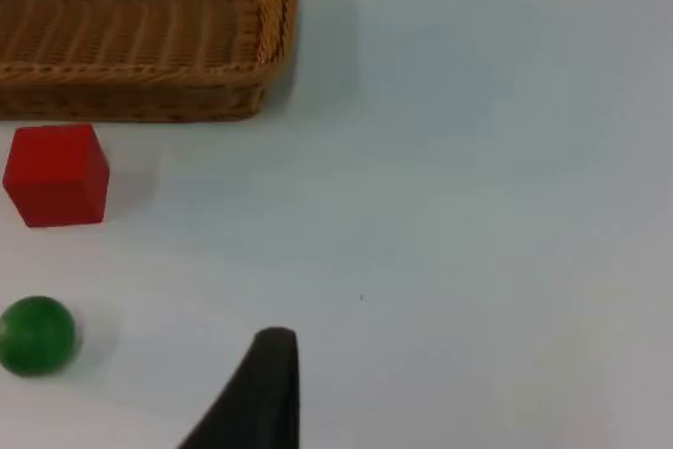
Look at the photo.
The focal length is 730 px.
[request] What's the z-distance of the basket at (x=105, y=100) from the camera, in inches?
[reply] 20.8
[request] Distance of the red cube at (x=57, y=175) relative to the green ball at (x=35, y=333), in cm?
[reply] 10.3
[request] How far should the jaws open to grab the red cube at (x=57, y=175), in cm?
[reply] 6.8
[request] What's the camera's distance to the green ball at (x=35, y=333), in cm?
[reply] 40.4
